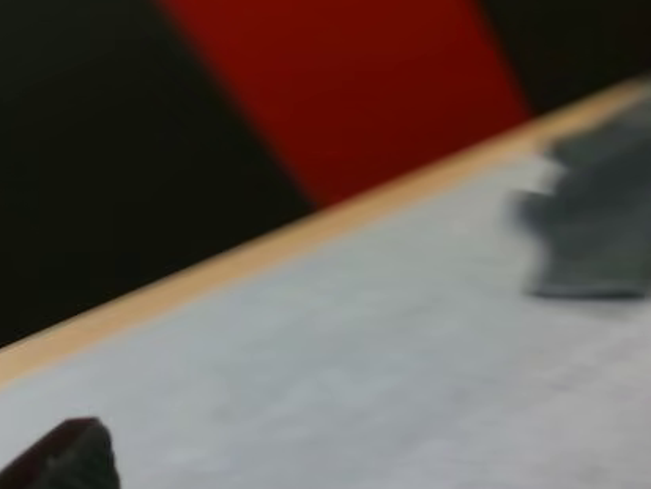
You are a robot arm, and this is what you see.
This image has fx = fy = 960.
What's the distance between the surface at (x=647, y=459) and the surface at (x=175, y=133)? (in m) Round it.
0.49 m
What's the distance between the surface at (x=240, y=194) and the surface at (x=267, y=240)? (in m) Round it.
0.14 m
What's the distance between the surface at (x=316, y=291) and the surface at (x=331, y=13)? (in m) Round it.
0.27 m
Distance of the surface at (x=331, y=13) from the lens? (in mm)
819 mm
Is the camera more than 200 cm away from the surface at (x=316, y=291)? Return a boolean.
False
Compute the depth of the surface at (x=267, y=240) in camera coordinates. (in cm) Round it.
74 cm
